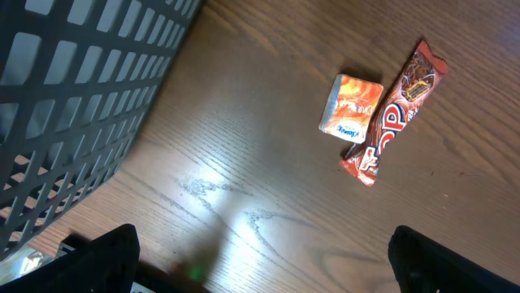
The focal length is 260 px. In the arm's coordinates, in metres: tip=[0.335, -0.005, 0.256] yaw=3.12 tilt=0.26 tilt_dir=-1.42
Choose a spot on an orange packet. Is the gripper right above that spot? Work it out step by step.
Orange packet: at (354, 94)
Where the gripper would land: (270, 131)
Error right in the image ~ 0.098 m
Error up in the image ~ 0.051 m
Image right, in the arm's axes = (cos(yaw), sin(yaw)) = (cos(3.12), sin(3.12)) = (-1.000, 0.022)
Image up, in the arm's axes = (-sin(yaw), cos(yaw)) = (-0.022, -1.000)
Move = error right * image right + error up * image up = 0.098 * (-1.000, 0.022) + 0.051 * (-0.022, -1.000) = (-0.099, -0.049) m
Goal = tip + move = (0.335, -0.005) + (-0.099, -0.049) = (0.236, -0.054) m
Length of the move = sqrt((-0.099)**2 + (-0.049)**2) = 0.110 m
Lined up (within 0.02 m)? 0.110 >= 0.02, so no
